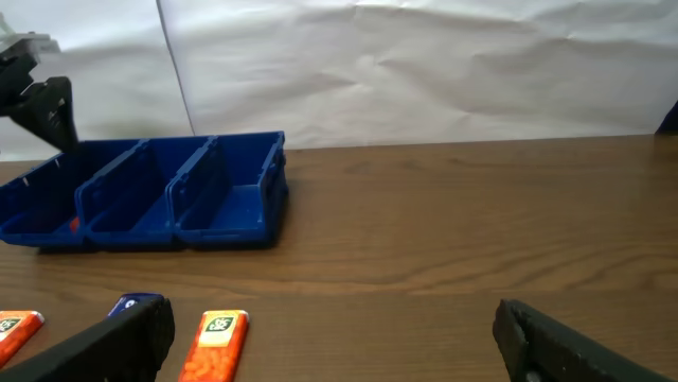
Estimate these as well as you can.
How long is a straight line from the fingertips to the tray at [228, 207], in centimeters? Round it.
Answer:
About 39 cm straight-line.
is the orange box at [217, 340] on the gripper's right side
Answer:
no
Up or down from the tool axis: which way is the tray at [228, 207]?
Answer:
The gripper should go down.
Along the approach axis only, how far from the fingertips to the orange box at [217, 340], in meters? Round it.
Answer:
Roughly 0.11 m ahead of the tips.
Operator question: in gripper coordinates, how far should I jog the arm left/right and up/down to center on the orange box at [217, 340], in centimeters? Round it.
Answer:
Go 9 cm left and 15 cm down.
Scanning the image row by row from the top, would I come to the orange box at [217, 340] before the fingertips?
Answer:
No.
